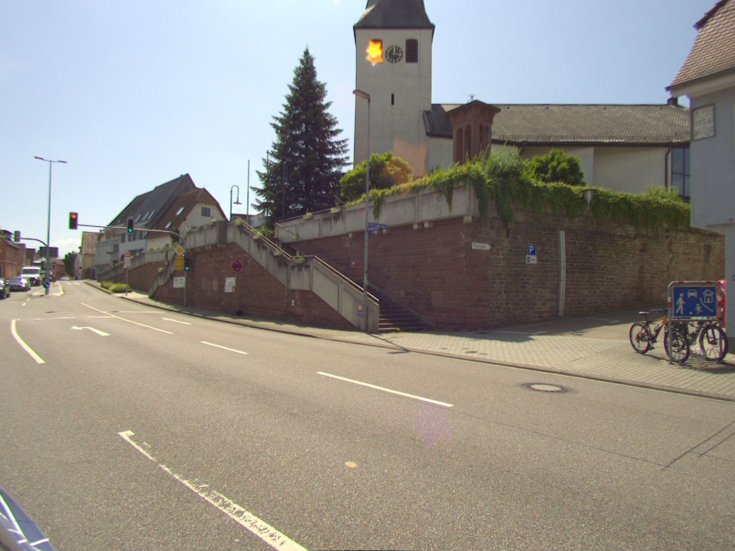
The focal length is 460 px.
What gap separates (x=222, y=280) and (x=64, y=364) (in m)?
19.7

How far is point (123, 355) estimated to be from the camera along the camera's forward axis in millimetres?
10207

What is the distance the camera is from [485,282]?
53.7 ft

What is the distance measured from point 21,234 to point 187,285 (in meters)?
22.9

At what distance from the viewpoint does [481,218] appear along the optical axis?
1607cm

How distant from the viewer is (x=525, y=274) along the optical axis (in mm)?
17399

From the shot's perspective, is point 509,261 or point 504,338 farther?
point 509,261

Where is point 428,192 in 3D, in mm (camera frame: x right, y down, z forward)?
(2324, -3049, 17296)

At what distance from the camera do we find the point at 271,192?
34818 millimetres

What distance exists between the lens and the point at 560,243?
18.4m

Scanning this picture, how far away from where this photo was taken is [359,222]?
2075 centimetres

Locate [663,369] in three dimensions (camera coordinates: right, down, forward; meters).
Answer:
(5.64, 1.74, 8.76)

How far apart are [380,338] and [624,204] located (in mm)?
13610

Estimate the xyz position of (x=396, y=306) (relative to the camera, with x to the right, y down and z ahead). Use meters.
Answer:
(1.20, 1.27, 19.10)

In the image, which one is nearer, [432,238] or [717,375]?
[717,375]

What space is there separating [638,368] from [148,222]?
7282 centimetres

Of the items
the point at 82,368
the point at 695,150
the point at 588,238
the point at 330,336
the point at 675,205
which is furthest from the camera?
the point at 675,205

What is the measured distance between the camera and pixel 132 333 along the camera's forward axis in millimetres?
15592

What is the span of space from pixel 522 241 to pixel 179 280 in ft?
90.1

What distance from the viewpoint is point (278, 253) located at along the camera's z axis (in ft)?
70.8

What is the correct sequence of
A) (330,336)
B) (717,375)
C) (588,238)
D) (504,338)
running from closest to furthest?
(717,375) → (504,338) → (330,336) → (588,238)

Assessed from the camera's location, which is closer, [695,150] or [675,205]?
[695,150]

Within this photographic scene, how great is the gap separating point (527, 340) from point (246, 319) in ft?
50.2
